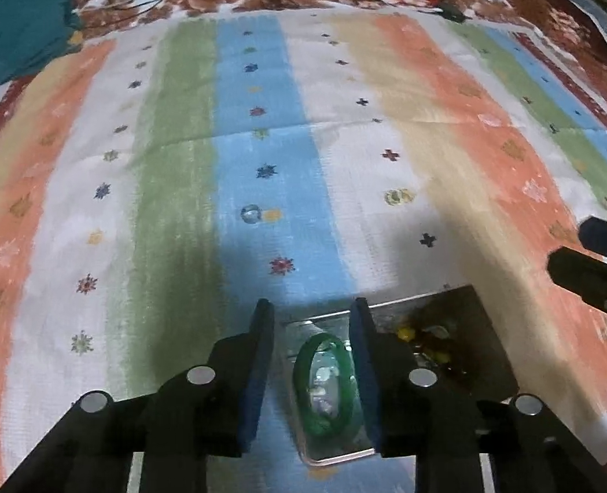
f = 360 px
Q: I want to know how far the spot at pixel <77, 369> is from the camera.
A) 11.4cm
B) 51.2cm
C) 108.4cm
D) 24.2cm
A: D
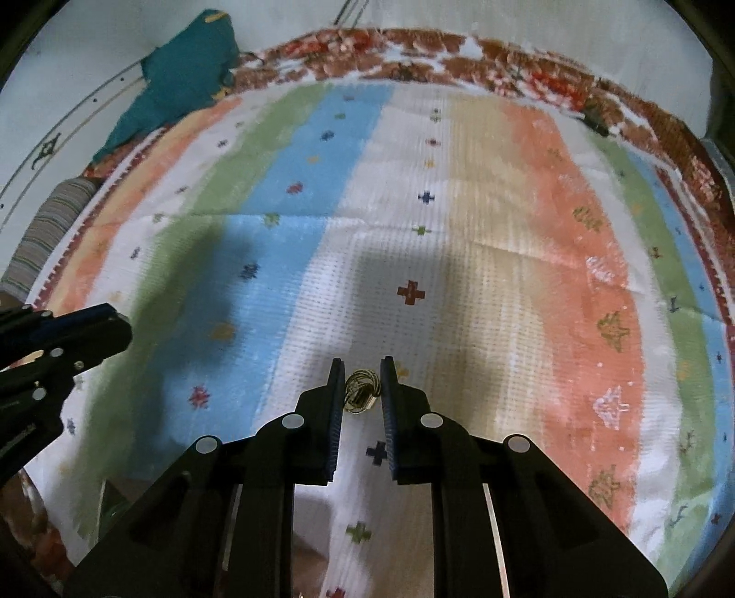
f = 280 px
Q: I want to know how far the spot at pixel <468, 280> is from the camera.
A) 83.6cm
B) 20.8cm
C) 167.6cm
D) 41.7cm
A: B
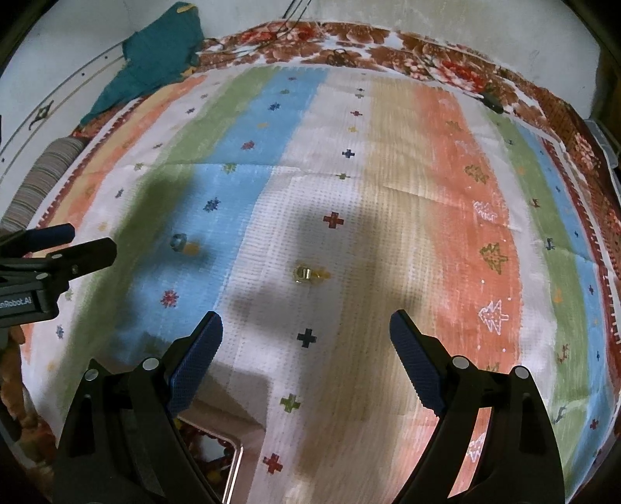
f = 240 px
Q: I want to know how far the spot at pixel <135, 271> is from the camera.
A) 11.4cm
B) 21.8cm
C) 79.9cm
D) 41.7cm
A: B
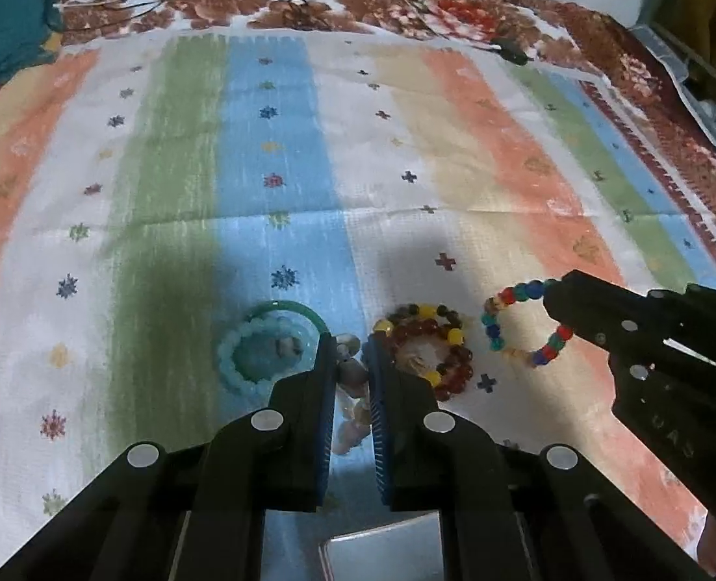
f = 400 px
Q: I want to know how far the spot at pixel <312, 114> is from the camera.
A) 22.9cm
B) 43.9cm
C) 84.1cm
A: B
